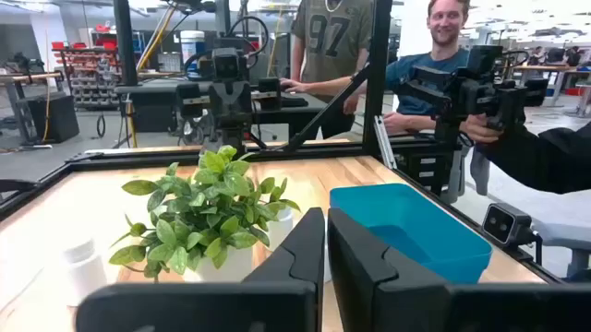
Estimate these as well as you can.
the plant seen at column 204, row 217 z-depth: 27.0 centimeters
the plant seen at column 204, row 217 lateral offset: 9.5 centimeters left
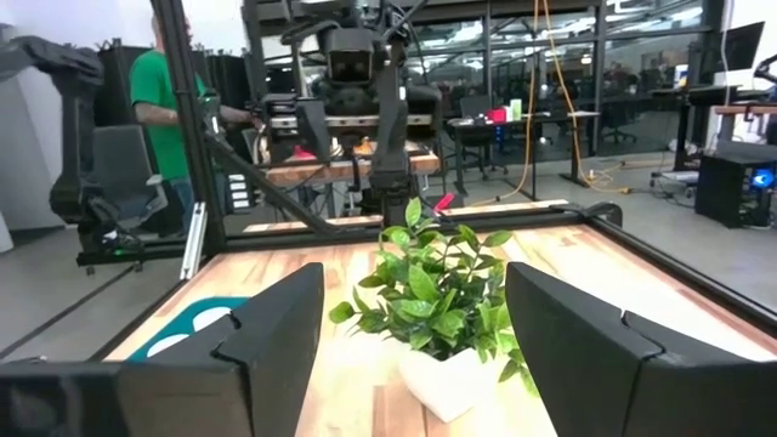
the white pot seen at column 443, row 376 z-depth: 32.0 centimeters
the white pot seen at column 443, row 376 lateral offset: 3.6 centimeters right
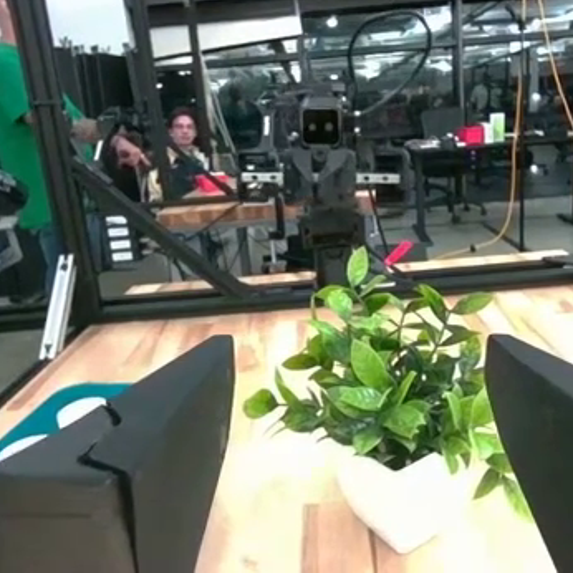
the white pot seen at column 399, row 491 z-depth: 31.9 centimeters
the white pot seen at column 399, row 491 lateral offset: 3.6 centimeters right
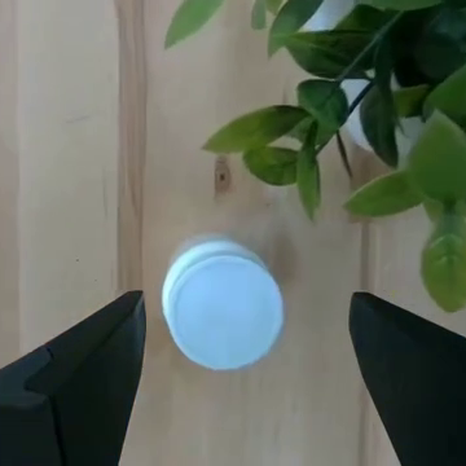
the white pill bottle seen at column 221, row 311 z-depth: 12.4 centimeters
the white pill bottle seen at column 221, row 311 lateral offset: 0.7 centimeters left
